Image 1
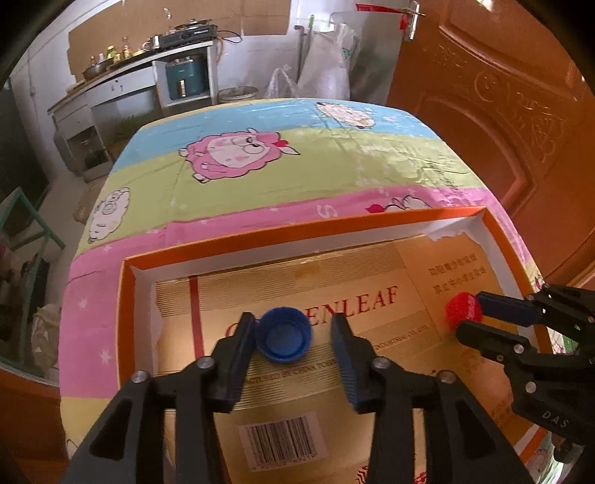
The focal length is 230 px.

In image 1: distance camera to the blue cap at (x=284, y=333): 11.9 cm
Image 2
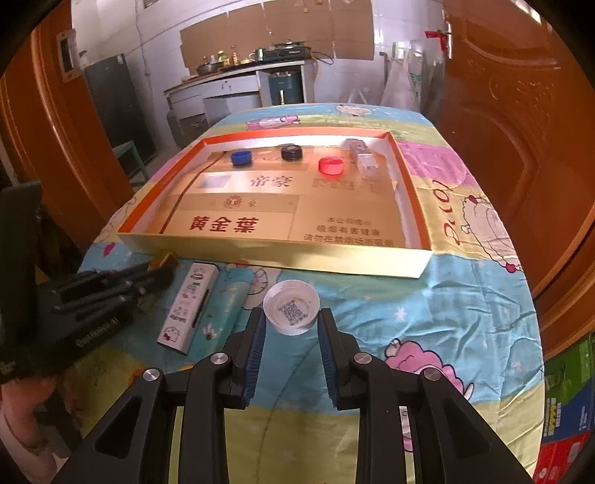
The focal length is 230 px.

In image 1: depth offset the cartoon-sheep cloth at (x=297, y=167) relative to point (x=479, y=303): 8.6 cm
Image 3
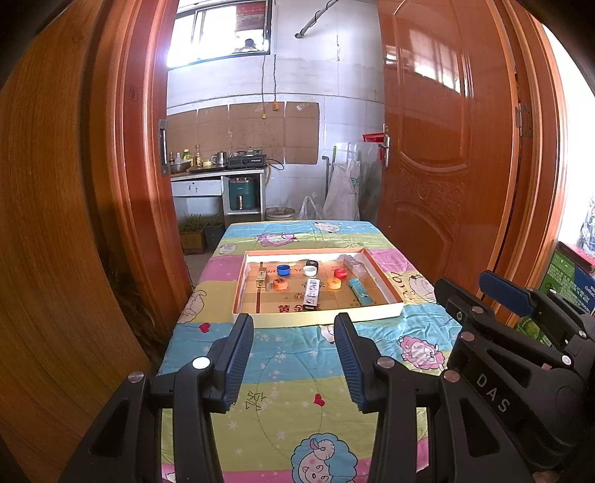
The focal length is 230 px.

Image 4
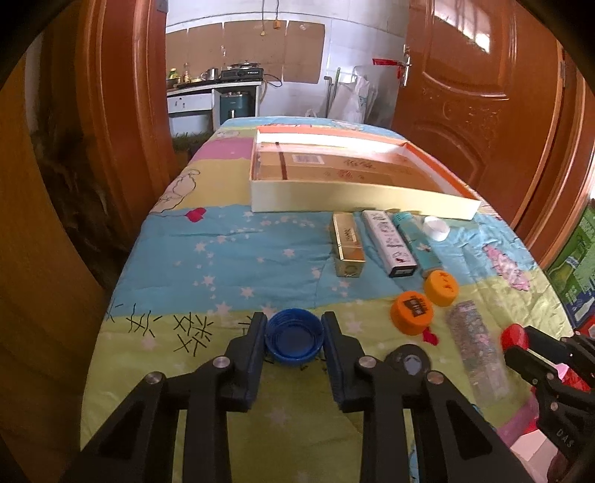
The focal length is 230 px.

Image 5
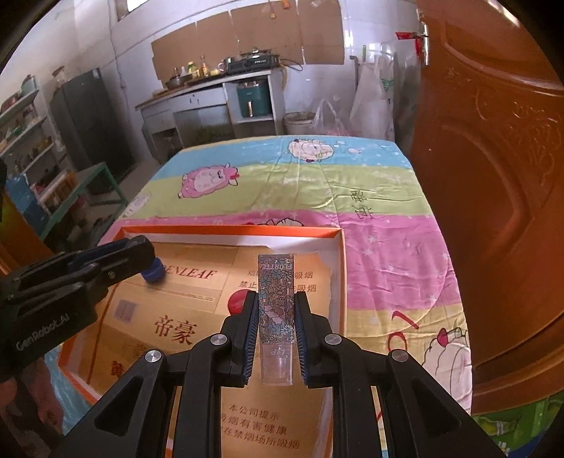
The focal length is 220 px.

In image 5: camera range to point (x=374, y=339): 16.1 cm
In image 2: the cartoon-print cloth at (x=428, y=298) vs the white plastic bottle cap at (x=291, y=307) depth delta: 2.5 cm
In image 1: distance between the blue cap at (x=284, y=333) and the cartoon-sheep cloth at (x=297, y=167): 16.0 cm
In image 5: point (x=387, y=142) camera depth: 40.1 cm
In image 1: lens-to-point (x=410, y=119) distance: 35.0 cm
